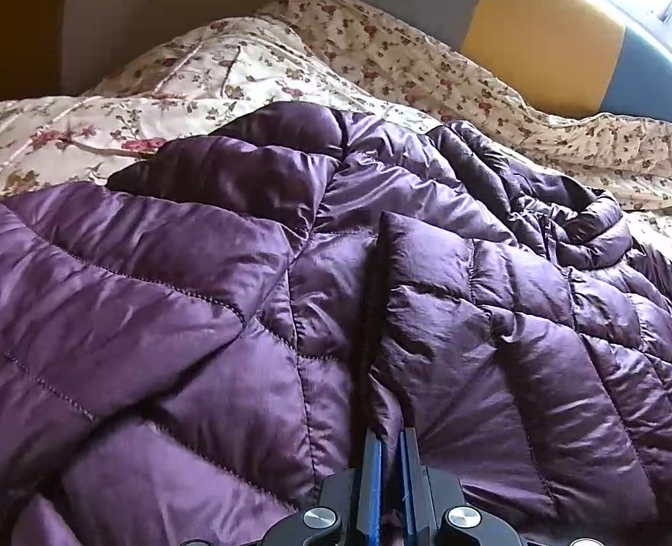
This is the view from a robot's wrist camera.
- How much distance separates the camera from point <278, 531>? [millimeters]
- Around 65 millimeters.
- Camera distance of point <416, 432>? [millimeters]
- Around 112 millimeters.
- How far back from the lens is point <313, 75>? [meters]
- Around 0.55 meters.
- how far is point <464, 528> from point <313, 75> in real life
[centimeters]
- Around 60 centimeters.
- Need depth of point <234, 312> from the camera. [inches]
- Around 5 inches.
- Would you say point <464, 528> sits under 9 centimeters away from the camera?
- Yes.
